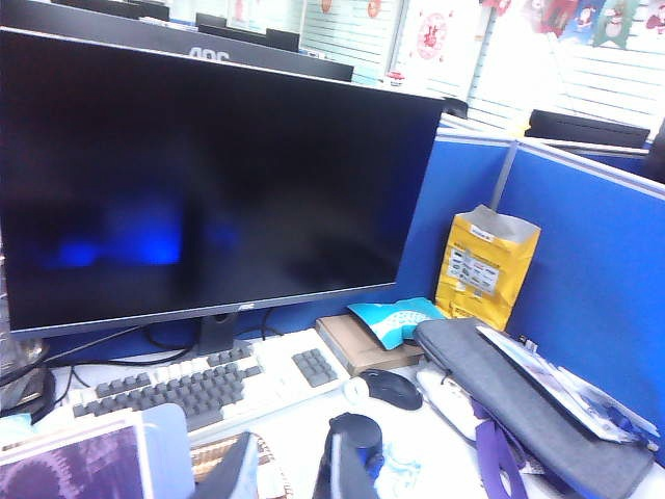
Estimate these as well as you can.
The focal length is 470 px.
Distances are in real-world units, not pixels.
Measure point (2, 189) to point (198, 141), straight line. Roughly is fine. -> 22 centimetres
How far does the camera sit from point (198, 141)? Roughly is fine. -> 60 centimetres
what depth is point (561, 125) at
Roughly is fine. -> 125 centimetres
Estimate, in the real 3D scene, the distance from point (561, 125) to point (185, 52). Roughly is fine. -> 95 centimetres
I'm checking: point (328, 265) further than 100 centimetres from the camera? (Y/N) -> N
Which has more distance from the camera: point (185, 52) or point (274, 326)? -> point (274, 326)
